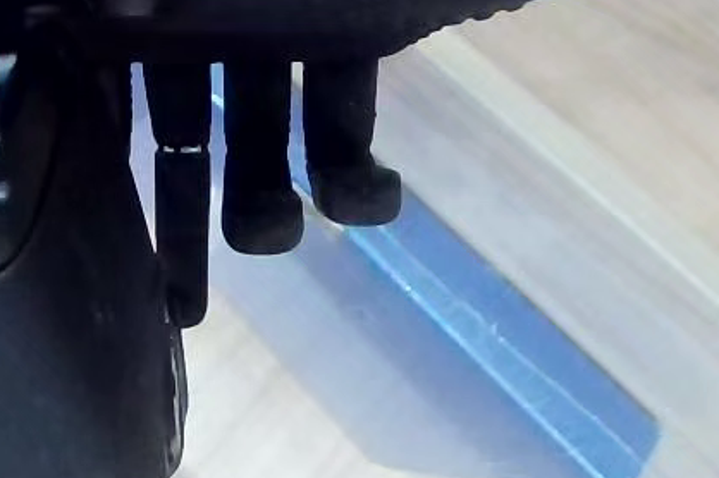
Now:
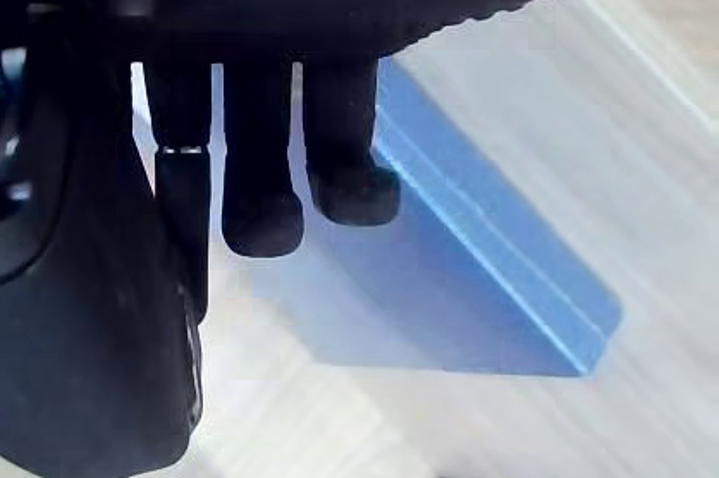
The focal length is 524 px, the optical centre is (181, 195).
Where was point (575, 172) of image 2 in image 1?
[583, 312]
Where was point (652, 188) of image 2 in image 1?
[656, 333]
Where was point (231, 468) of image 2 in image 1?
out of view
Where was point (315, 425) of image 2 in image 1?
out of view
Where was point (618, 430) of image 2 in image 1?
out of view
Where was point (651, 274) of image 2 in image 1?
[671, 409]
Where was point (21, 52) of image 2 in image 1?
on the gripper
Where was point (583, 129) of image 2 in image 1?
[583, 277]
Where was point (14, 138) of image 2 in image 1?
on the gripper
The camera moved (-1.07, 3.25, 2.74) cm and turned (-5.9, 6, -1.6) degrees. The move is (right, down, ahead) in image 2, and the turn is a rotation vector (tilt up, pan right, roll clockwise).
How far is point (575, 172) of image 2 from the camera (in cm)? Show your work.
Match in image 1: (583, 312)
Lens distortion: small
Corrected for the turn = (583, 312) rotated by (5.9, -6, 1.6) degrees = (494, 260)
Disparity in y = 260 − 172 = 88 px
Pixels from centre = 260 − 195 = 65 px
Depth = (focal length × move down − pixels from centre × move ahead) ÷ disparity = (524 × 3.25 − 65 × 2.74) ÷ 88 = (1703 − 178.1) ÷ 88 = 1524.9 ÷ 88 = 17.3 cm
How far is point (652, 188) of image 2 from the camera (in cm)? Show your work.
Match in image 1: (656, 333)
Lens distortion: small
Corrected for the turn = (656, 333) rotated by (5.9, -6, 1.6) degrees = (553, 279)
Disparity in x = 553 − 652 = -99 px
Pixels from centre = 553 − 181 = 372 px
Depth = (focal length × move right − pixels from centre × move ahead) ÷ disparity = (524 × (-1.07) − 372 × 2.74) ÷ (-99) = (-560.68 − 1019.28) ÷ (-99) = -1579.96 ÷ (-99) = 16.0 cm
